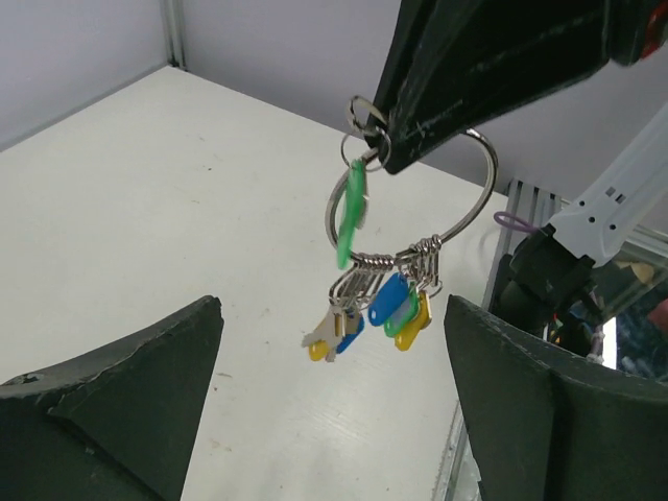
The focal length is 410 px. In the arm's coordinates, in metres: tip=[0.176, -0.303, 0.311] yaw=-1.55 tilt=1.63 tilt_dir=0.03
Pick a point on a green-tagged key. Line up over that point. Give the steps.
Green-tagged key: pixel (353, 206)
Spot straight below the gripper: (288, 497)
Gap right in the picture ≈ 0.005 m
Gap up in the picture ≈ 0.035 m
Picture right, in the arm's axes = (cos(yaw), sin(yaw)) = (cos(-1.55), sin(-1.55)) = (0.021, -1.000)
Picture up, in the arm's axes = (-sin(yaw), cos(yaw)) = (1.000, 0.021)
Move = gap right × picture right + gap up × picture up = 0.005 × (0.021, -1.000) + 0.035 × (1.000, 0.021) = (0.035, -0.004) m
Goal = tip + move = (0.176, -0.303) + (0.035, -0.004) = (0.211, -0.307) m
Distance to move = √(0.035² + (-0.004)²) = 0.035 m
Lined up to begin with (within 0.02 m)? 0.035 ≥ 0.02, so no
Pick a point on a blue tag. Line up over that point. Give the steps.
Blue tag: pixel (392, 292)
Spot straight below the gripper: (288, 497)
Gap right in the picture ≈ 0.041 m
Gap up in the picture ≈ 0.055 m
Picture right, in the arm's axes = (cos(yaw), sin(yaw)) = (cos(-1.55), sin(-1.55)) = (0.021, -1.000)
Picture up, in the arm's axes = (-sin(yaw), cos(yaw)) = (1.000, 0.021)
Move = gap right × picture right + gap up × picture up = 0.041 × (0.021, -1.000) + 0.055 × (1.000, 0.021) = (0.056, -0.040) m
Goal = tip + move = (0.176, -0.303) + (0.056, -0.040) = (0.232, -0.343) m
Distance to move = √(0.056² + (-0.040)²) = 0.069 m
Lined up to begin with (within 0.02 m)? 0.069 ≥ 0.02, so no
